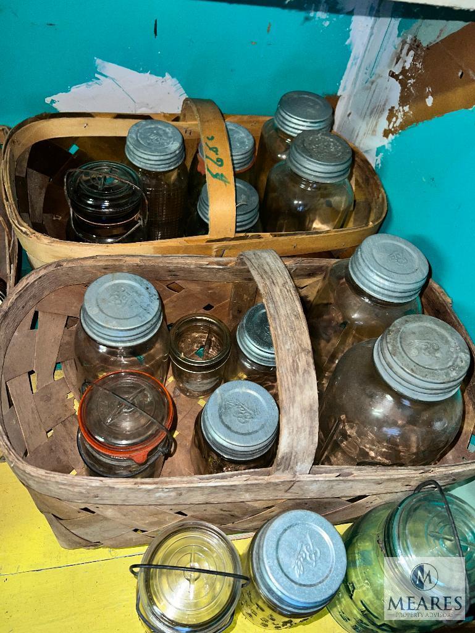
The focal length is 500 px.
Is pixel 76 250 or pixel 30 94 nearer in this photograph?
pixel 76 250

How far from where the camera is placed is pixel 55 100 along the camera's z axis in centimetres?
86

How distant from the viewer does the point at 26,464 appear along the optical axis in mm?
508

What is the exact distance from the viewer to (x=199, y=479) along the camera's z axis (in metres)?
0.52

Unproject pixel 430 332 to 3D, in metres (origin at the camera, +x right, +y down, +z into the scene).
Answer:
(0.21, 0.02, 0.55)

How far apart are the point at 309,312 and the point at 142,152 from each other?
352 millimetres

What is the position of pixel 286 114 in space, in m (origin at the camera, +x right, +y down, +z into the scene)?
(0.08, -0.33, 0.82)

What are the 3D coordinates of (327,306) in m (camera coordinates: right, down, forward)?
(0.13, -0.01, 0.73)

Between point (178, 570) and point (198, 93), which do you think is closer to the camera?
point (178, 570)

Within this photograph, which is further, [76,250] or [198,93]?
[198,93]

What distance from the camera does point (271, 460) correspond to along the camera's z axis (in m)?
0.64

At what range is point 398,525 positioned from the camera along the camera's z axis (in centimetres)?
54

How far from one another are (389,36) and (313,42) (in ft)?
0.42

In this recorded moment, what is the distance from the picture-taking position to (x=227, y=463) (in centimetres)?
61

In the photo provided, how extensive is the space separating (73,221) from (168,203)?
0.16m

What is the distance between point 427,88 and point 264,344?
459mm

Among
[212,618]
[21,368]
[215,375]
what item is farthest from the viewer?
[215,375]

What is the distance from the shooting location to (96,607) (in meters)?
0.62

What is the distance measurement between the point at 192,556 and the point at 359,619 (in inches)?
8.8

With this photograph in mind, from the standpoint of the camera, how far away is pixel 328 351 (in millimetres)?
749

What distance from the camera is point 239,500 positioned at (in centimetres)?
55

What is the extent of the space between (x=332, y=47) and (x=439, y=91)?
0.25 metres

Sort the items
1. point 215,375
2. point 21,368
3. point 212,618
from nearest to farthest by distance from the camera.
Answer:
point 212,618
point 21,368
point 215,375
